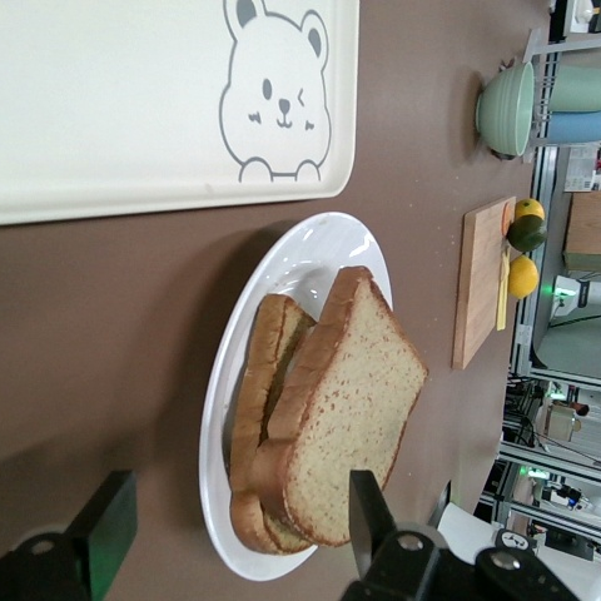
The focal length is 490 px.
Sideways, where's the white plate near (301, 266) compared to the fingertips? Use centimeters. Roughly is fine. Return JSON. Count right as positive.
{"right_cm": 3}
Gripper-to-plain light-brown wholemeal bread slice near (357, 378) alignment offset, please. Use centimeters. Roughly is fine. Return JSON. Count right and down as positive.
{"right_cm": 6, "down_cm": -1}
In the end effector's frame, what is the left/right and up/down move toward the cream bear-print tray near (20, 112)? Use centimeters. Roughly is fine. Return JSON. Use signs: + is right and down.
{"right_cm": -7, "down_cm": -13}
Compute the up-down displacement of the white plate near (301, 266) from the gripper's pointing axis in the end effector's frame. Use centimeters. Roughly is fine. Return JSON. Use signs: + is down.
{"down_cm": -7}
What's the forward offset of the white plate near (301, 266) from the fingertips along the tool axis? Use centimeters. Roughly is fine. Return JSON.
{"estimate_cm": 13}
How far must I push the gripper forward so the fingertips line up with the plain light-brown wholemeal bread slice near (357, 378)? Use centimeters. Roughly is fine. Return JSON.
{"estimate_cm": 11}
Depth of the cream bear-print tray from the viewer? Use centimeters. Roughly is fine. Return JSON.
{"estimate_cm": 16}
